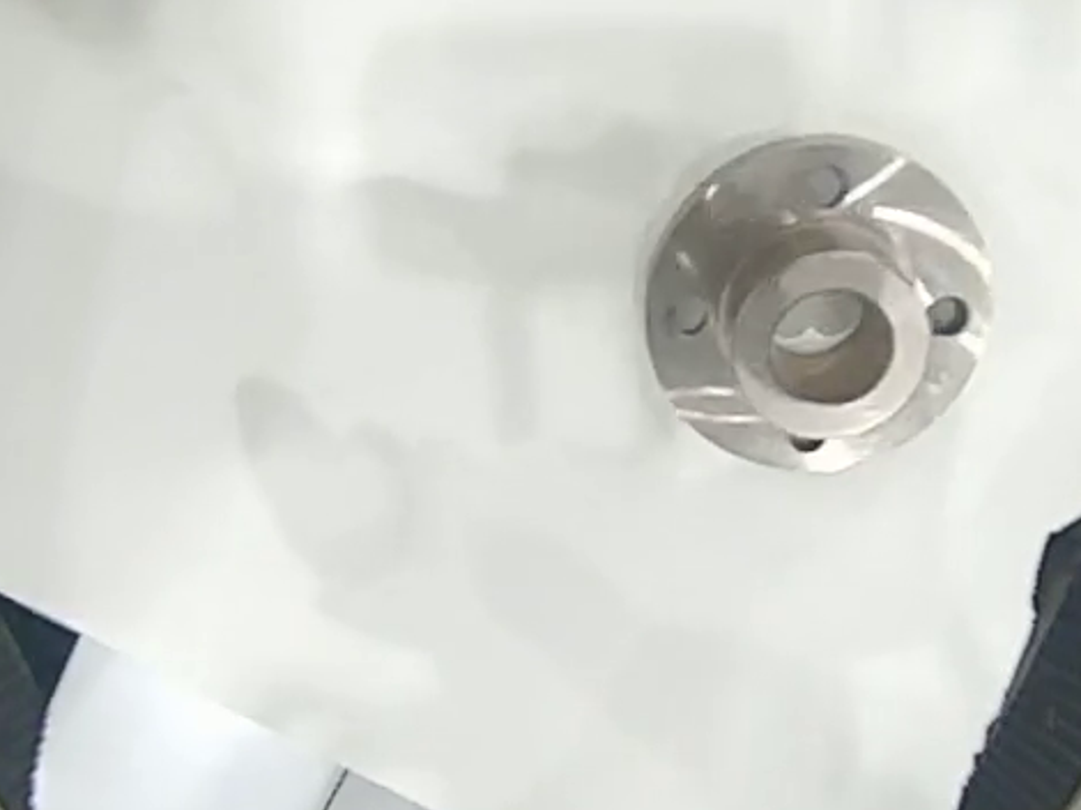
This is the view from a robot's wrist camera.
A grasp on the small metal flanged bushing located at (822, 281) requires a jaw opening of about 57 mm.
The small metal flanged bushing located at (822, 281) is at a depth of 175 mm.
